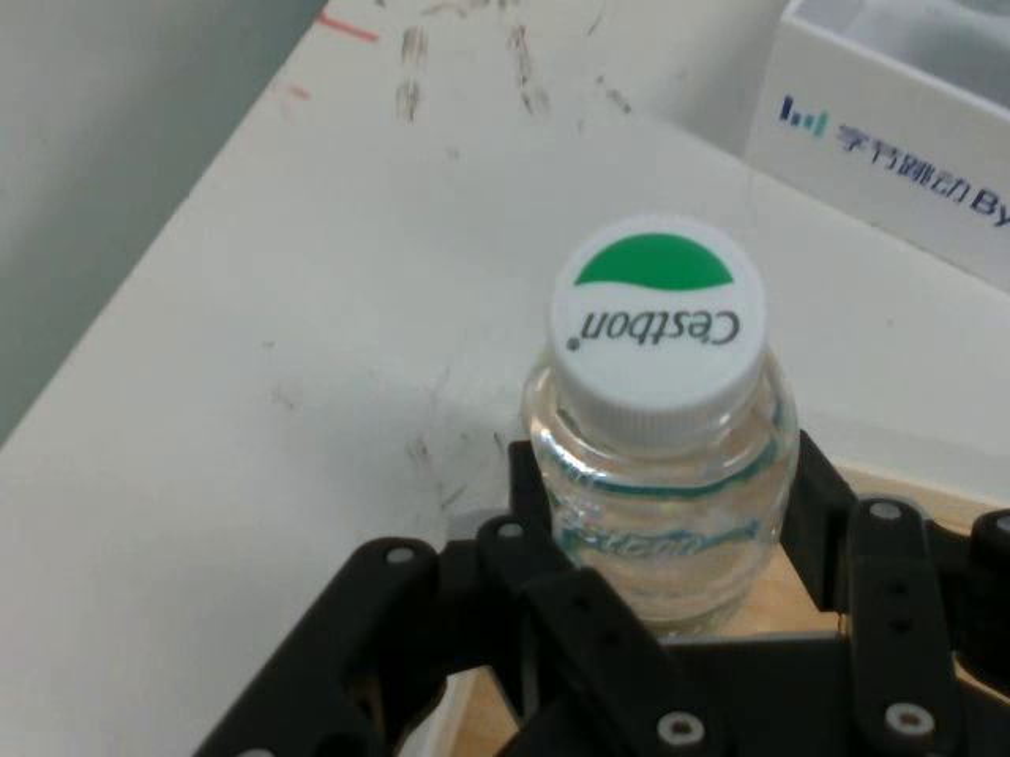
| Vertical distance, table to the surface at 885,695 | 9 inches |
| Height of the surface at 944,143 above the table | 2 inches |
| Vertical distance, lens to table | 13 inches |
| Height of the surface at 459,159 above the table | 0 inches |
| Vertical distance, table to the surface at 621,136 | 0 inches |
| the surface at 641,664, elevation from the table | 9 inches |
